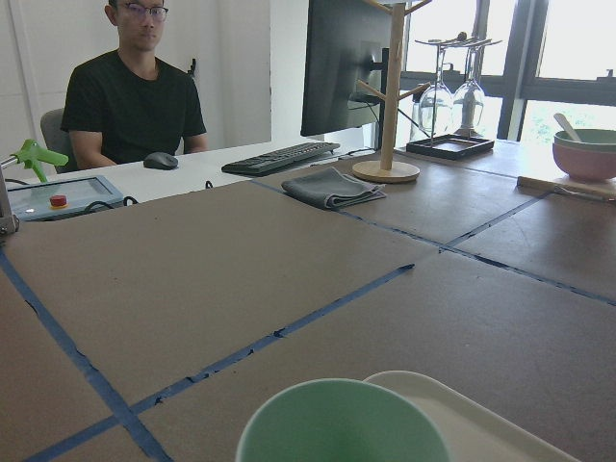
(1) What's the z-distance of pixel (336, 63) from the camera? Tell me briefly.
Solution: Depth: 1081mm.
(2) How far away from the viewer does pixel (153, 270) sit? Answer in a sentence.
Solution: I'd estimate 475mm.
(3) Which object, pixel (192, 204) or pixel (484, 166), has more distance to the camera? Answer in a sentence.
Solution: Pixel (484, 166) lies farther out.
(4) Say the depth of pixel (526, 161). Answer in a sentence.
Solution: That's 1020mm.
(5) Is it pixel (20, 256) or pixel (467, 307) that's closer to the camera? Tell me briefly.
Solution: Pixel (467, 307).
